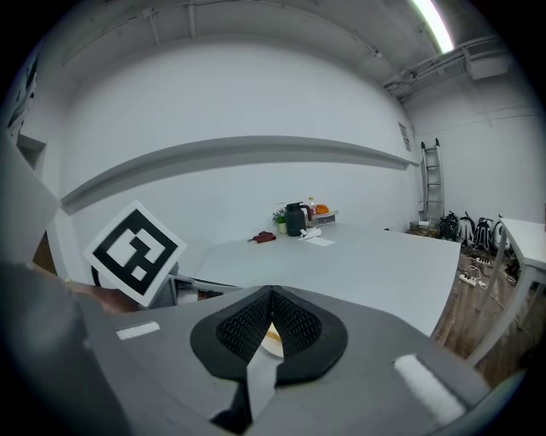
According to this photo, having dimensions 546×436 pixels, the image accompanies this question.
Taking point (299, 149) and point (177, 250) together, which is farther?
point (299, 149)

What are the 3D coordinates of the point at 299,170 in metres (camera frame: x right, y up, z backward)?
(0.231, 0.419, -1.068)

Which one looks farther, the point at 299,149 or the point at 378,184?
the point at 378,184

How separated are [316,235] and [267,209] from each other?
438 millimetres

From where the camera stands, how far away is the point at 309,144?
3.379 ft

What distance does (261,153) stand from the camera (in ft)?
3.176

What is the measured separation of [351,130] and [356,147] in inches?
7.37

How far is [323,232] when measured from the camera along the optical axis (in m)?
0.814

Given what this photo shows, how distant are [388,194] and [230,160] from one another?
2079mm

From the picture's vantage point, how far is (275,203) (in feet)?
3.361

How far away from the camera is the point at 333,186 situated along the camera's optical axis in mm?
1179

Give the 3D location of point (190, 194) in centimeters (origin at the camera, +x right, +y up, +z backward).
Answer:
(-60.5, 17.8, -84.3)

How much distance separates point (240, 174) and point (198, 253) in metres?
0.676

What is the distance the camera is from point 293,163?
104.7 cm

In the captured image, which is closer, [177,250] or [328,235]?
[177,250]

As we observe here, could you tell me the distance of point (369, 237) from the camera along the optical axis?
56.5 cm

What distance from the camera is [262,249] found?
0.705 meters
